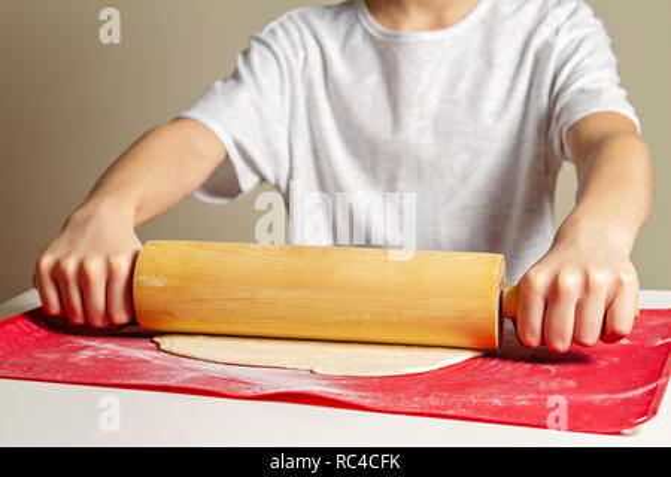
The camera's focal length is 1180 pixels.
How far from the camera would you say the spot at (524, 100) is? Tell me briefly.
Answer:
Maybe 116.0cm.
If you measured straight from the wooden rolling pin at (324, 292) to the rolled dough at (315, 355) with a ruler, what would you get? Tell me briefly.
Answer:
Straight line: 4.3cm.
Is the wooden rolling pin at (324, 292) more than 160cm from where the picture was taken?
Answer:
Nope
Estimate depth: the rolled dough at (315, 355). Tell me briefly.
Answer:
I'd estimate 79.0cm.
